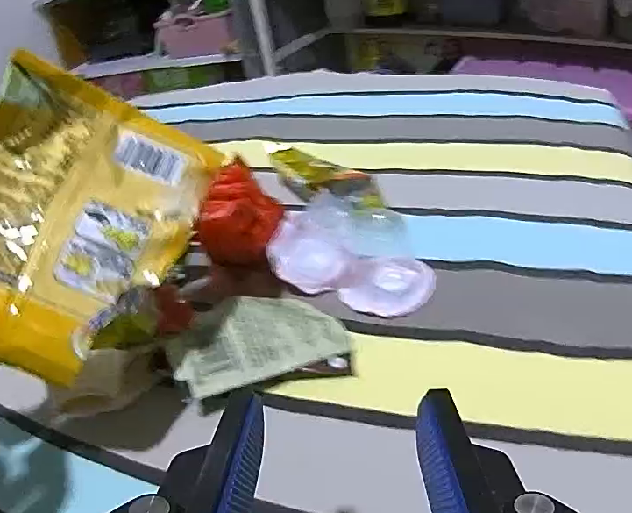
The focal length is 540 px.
How far does the camera sit from the spot at pixel (495, 332)? In cm, please.
=> 23.8
In this picture, how far from the camera is the spot at pixel (257, 188)? In cm, please.
=> 30.6
camera to the spot at pixel (628, 460) distance pls
In cm, please.
=> 16.9
Give the 3D distance separating the spot at pixel (257, 188) and the spot at pixel (160, 81). In cm, please.
=> 124.3
